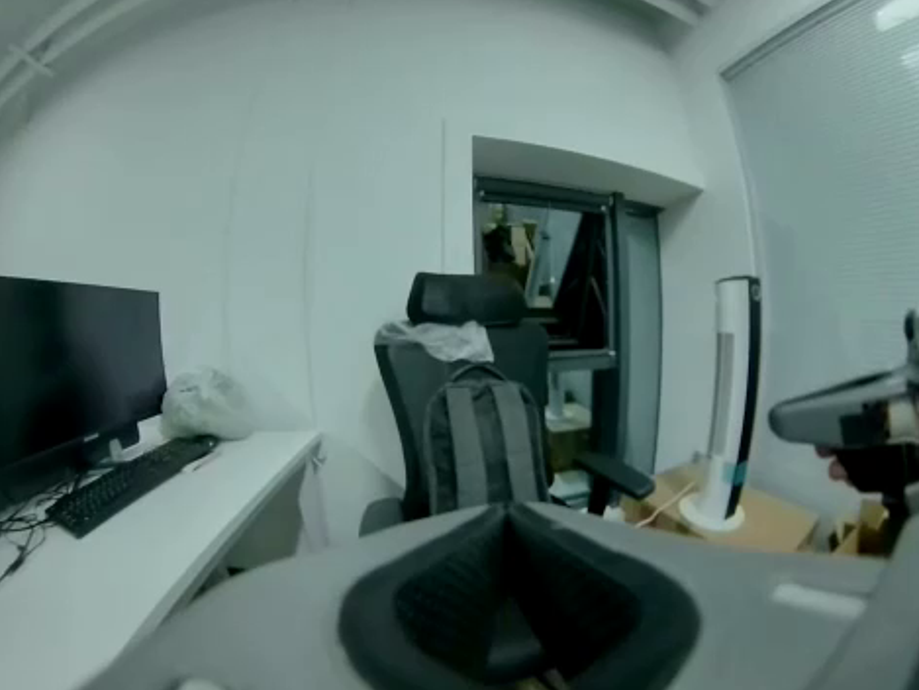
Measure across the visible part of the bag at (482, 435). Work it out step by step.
Actual size ≈ 28.6 cm
Opposite edges: (423, 442), (544, 428)
Size in pixels = √((544 - 423)² + (442 - 428)²) = 122 px
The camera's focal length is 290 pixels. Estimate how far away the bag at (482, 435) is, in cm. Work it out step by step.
Distance = focal length × actual size / size in pixels = 290 × 28.6 / 122 = 68.0 cm
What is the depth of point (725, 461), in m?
0.896
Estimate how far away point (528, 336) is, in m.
0.999
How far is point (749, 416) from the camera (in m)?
0.847
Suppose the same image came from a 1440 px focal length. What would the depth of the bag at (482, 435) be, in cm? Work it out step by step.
Distance = focal length × actual size / size in pixels = 1440 × 28.6 / 122 = 337.6 cm
